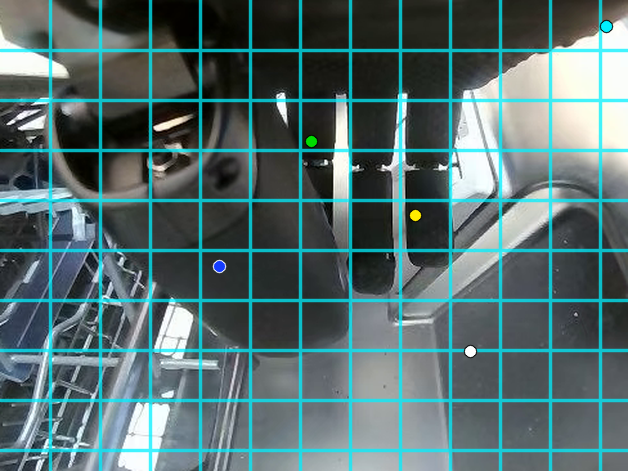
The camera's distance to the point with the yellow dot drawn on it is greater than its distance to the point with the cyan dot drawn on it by 7 centimeters.
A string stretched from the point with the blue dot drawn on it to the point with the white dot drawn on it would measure 13 centimeters.
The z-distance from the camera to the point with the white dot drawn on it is 15 centimeters.
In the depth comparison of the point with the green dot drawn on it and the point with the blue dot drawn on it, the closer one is the point with the blue dot drawn on it.
